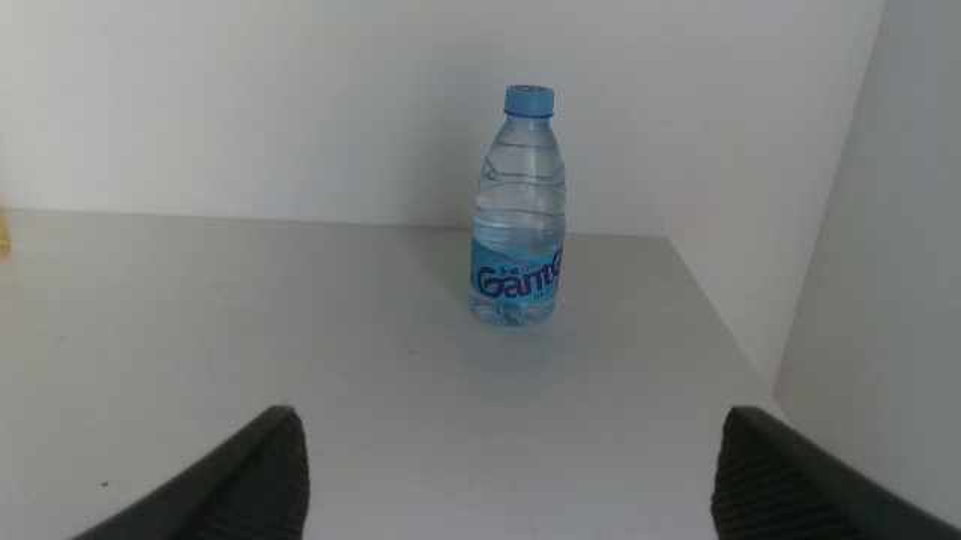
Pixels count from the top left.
Looking at the bottle at (518, 215), how wide is it? Reply in plain English.
=> That'd be about 2.4 inches.
Please, the length of the bottle at (518, 215)? Reply in plain English.
=> Around 6.7 inches long.
How far from the camera would you say the bottle at (518, 215) is? Reply in plain English.
=> Looks like 18.6 inches.
